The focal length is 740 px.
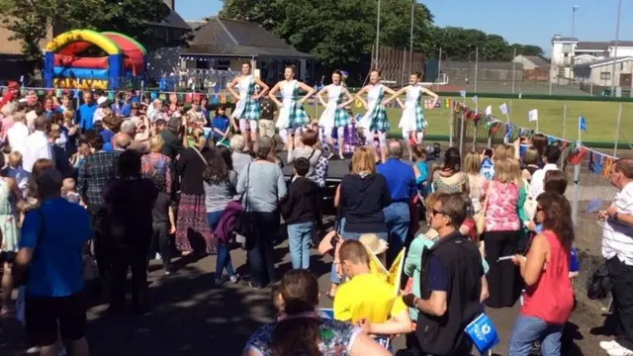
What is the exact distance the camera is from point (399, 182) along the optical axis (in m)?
7.75

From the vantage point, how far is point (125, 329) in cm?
697

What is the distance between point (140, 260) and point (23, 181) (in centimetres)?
195

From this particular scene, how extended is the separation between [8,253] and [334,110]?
25.5 feet

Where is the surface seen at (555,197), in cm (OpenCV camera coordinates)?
(166, 13, 512)

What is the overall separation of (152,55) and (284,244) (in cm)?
4537

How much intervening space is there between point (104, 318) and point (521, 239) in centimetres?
461

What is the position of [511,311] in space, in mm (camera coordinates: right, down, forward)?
(2093, 1436, 7910)

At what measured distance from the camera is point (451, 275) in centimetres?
430

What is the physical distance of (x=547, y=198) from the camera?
16.8ft

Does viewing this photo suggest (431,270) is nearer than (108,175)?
Yes

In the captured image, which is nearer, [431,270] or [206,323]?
[431,270]

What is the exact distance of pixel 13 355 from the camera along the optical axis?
20.5 feet

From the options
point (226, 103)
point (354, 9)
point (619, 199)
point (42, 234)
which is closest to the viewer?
point (42, 234)

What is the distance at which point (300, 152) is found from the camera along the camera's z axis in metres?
9.40

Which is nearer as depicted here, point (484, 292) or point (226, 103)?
point (484, 292)

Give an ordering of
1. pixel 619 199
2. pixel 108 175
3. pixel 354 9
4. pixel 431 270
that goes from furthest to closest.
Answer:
pixel 354 9, pixel 108 175, pixel 619 199, pixel 431 270

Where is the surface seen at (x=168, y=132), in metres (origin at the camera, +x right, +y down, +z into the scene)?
(-2.02, -0.63, 10.09)

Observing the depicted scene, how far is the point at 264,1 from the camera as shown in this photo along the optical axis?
228 feet

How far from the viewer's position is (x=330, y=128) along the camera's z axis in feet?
46.6

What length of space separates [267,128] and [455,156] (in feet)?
25.0

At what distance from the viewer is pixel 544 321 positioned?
5.07m

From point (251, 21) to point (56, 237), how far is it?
2681 inches
